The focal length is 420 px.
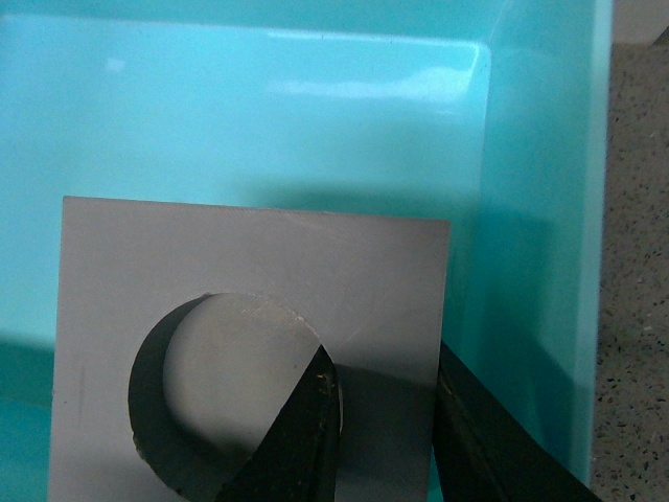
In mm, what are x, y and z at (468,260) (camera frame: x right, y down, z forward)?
(61, 2, 191)

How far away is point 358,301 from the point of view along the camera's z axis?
0.087m

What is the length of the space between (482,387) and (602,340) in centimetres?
13.3

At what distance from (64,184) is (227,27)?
0.413 feet

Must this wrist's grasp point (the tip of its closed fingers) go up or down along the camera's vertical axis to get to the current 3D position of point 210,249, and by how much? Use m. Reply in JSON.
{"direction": "up", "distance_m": 0.024}

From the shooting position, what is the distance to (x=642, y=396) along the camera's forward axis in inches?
6.80

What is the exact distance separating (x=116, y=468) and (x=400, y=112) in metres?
0.187

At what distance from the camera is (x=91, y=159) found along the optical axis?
22.8cm

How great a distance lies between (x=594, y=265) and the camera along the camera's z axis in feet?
0.296

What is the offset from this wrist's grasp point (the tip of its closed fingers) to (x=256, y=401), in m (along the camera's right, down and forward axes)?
(-0.027, 0.013, 0.000)

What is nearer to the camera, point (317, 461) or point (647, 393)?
point (317, 461)

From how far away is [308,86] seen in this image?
0.219m

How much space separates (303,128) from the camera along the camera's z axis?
21.5 cm

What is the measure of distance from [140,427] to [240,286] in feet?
0.138

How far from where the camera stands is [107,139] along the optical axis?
0.229 meters

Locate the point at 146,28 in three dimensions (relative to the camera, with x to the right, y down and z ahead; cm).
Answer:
(-11.0, -13.3, 24.0)

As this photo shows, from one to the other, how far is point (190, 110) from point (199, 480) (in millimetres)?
190

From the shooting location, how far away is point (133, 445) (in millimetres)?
94

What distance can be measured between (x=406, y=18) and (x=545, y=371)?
0.182 metres

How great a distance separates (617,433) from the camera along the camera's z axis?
17.1cm

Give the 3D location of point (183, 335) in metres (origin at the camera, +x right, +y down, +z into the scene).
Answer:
(-0.037, 0.020, 0.102)

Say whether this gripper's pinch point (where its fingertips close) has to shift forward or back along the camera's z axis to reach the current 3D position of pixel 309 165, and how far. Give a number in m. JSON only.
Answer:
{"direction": "forward", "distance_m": 0.110}

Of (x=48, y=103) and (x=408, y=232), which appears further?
(x=48, y=103)

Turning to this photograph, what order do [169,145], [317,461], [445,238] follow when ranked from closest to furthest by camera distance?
[317,461] < [445,238] < [169,145]

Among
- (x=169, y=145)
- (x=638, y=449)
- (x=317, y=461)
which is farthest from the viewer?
(x=169, y=145)

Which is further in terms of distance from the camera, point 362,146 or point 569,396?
point 362,146

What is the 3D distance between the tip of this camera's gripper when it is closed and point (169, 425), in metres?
0.053
